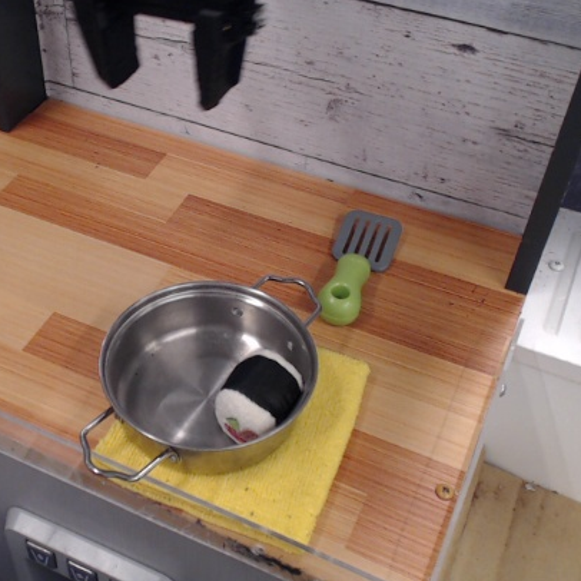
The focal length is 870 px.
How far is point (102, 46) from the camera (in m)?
0.41
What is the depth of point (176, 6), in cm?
38.3
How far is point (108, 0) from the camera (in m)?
0.40
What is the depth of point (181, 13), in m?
0.39
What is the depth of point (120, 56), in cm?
42.4
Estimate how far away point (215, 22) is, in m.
0.37
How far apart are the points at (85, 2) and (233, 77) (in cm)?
7.7
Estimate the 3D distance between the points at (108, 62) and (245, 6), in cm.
8.0
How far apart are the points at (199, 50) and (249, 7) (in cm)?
2.9
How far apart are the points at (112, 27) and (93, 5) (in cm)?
2.1
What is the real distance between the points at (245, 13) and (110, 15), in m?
0.07
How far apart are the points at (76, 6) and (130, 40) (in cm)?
3.7
